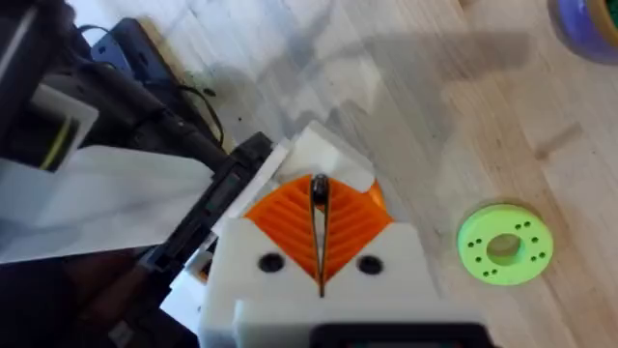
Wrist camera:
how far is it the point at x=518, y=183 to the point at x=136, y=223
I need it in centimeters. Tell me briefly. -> Best guess: 35.0 cm.
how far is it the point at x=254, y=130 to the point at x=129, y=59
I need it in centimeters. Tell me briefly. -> Best guess: 15.9 cm.
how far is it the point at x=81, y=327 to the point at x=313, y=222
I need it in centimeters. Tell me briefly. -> Best guess: 128.7 cm.
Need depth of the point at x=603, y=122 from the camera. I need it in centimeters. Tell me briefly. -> The depth is 33.1 cm.
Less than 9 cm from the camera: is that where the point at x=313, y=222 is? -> no
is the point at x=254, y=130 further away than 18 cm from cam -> yes
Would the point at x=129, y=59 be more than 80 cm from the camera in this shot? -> no
